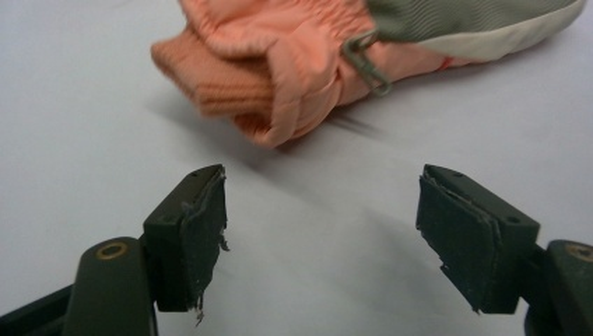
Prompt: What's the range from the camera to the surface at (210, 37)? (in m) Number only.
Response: 0.125

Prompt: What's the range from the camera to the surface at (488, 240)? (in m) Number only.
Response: 0.067

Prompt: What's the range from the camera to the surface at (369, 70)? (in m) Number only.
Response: 0.122

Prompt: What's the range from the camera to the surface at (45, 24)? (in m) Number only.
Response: 0.207

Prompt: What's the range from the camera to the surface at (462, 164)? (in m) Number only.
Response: 0.138

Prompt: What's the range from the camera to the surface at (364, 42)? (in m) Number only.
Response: 0.121

